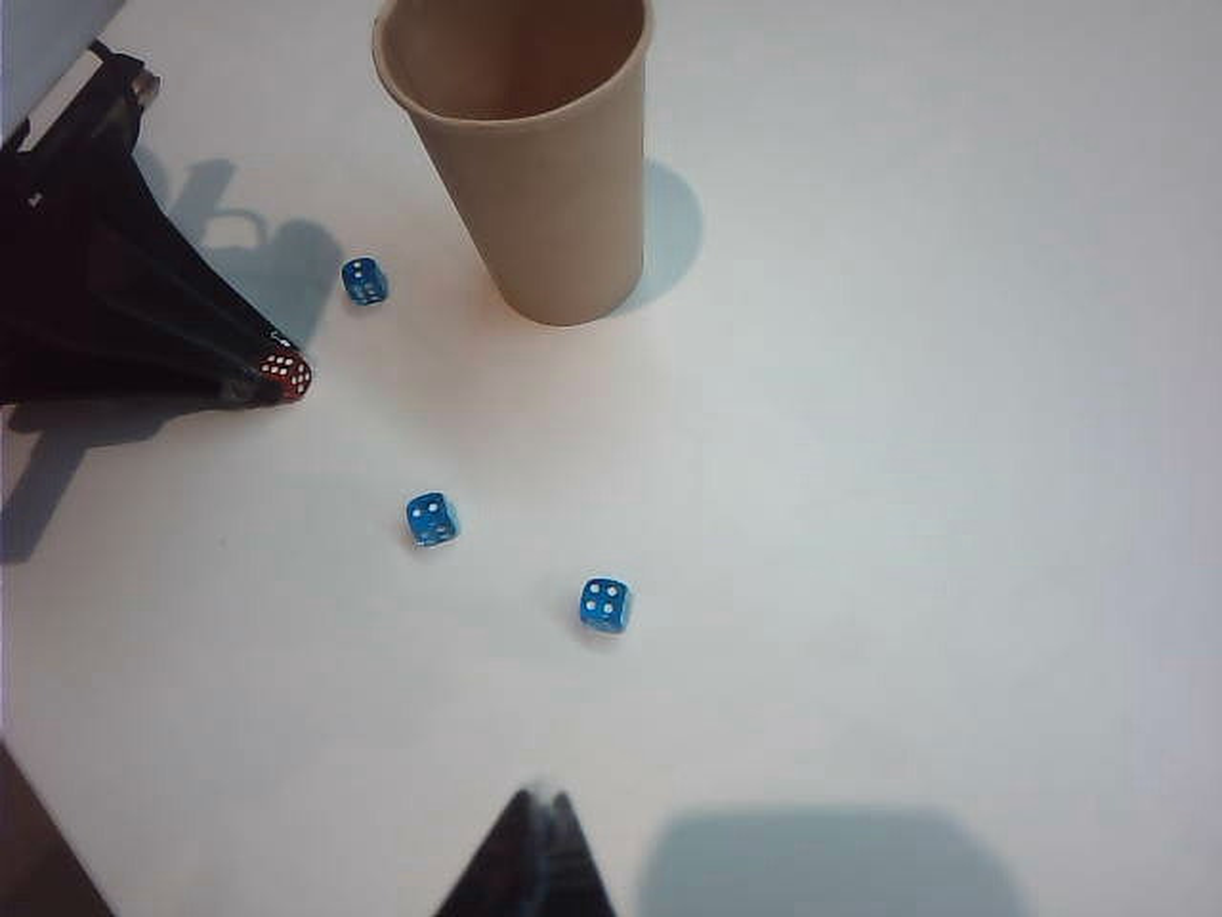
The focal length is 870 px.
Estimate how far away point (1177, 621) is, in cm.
22.6
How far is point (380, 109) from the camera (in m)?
0.360
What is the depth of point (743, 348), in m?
0.282
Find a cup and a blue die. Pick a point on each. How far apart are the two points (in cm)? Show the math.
Cup: pixel (520, 94), depth ≈ 27.5 cm
Blue die: pixel (363, 276), depth ≈ 30.0 cm
Gap in the image plane ≈ 7.7 cm
Depth gap = 30.0 - 27.5 = 2.5 cm
Total distance = sqrt(gap in the image plane^2 + depth gap^2) = sqrt(7.7^2 + 2.5^2) = 8.1 cm
